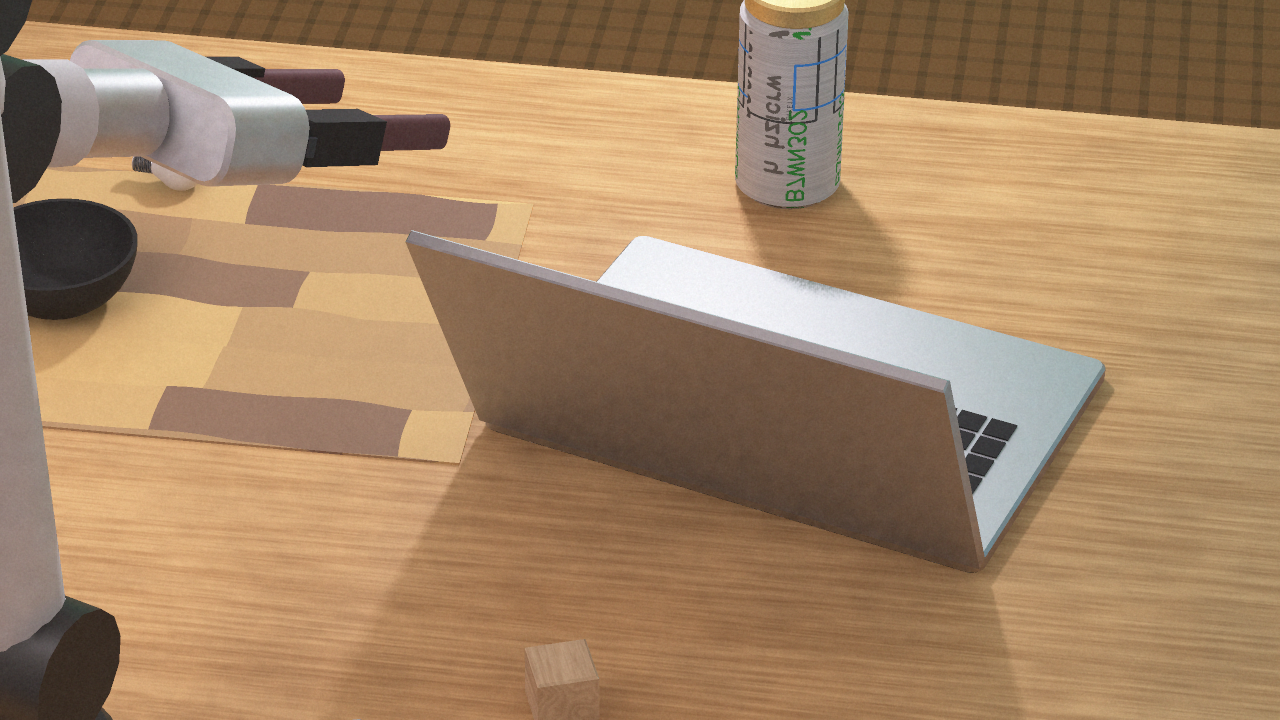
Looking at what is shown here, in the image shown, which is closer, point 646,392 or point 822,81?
point 646,392

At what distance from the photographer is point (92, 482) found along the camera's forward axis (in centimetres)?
212.1

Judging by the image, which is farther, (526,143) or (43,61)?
(526,143)

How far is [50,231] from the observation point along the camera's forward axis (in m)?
2.290

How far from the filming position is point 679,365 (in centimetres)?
198.9

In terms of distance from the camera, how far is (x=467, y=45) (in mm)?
3817

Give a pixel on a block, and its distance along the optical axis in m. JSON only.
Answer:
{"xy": [562, 681], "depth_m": 1.932}

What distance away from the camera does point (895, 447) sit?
1966mm

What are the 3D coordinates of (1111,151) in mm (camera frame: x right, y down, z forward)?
(312, -138, 2421)

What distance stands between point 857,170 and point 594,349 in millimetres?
435

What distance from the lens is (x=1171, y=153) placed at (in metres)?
2.420

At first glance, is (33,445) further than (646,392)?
No

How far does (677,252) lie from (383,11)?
1.629 meters

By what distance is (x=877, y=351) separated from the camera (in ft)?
7.263

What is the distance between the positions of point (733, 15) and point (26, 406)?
2.201 m

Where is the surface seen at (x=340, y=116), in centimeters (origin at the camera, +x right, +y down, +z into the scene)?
(-15.9, -12.9, 194.3)

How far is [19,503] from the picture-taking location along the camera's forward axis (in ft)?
5.790

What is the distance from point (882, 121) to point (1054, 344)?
271 mm

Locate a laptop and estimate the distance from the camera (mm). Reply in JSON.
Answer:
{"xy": [764, 390], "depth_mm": 1973}
